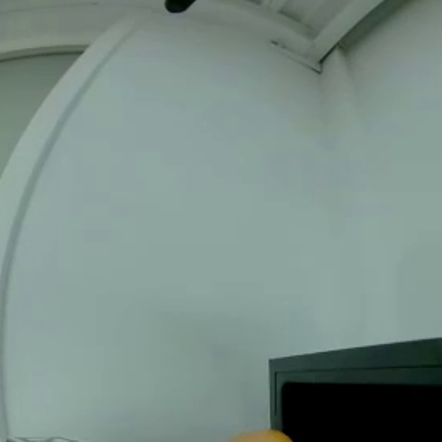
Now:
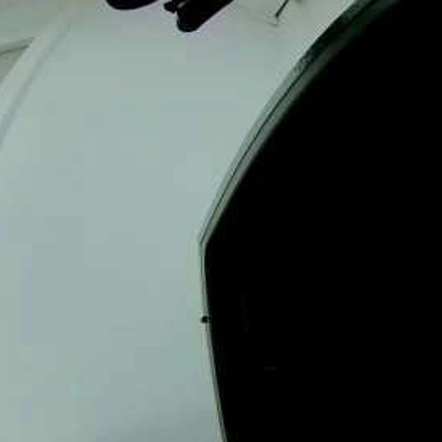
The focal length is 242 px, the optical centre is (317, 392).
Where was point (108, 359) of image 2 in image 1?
[152, 421]
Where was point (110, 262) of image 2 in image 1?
[157, 329]
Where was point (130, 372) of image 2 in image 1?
[172, 434]
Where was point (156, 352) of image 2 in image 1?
[197, 418]
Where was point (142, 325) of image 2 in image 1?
[185, 392]
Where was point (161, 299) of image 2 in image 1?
[204, 369]
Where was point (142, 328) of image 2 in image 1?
[185, 395]
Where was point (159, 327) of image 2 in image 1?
[201, 394]
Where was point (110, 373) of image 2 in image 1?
[153, 434]
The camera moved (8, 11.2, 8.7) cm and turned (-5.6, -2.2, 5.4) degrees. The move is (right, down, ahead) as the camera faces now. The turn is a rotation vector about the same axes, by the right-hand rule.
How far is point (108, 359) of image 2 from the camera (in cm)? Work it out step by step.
In image 1: (152, 421)
Lens distortion: too large to triangulate
Depth by eye ≈ 38.4 cm
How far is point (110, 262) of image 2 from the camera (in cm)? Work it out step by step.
In image 1: (157, 329)
Lens distortion: too large to triangulate
Depth by eye ≈ 36.1 cm
